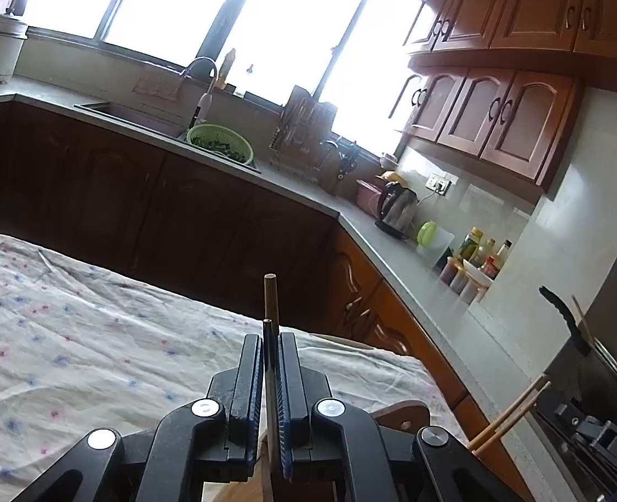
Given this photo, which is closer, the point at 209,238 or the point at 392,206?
the point at 209,238

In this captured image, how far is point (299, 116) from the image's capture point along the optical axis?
1.55 meters

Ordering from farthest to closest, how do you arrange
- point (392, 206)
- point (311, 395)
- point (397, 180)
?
1. point (397, 180)
2. point (392, 206)
3. point (311, 395)

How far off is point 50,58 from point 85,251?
116.8 cm

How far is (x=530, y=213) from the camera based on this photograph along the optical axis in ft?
3.69

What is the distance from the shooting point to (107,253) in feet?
3.97

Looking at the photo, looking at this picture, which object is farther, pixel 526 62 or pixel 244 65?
pixel 244 65

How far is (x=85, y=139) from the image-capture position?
99.4 centimetres

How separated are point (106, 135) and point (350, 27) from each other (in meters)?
1.53

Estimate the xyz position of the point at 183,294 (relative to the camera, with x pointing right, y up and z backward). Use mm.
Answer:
(-531, -185, -1366)

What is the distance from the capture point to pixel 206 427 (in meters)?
0.07

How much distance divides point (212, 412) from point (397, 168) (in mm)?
2194

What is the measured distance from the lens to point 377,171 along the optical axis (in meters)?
1.91

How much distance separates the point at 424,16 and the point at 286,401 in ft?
6.73

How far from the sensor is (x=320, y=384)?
3.71 inches

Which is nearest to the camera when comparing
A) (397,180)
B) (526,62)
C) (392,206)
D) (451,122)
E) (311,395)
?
(311,395)

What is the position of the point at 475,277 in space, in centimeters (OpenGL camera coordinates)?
(57.5, -8.6, -106.0)

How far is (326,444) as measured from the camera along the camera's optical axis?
7.2cm

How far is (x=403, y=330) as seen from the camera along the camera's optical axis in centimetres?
83.0

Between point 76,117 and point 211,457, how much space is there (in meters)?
1.31

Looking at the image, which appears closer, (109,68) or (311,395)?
(311,395)

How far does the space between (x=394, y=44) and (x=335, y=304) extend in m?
1.63

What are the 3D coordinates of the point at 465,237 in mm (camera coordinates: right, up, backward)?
(703, 60, -1396)
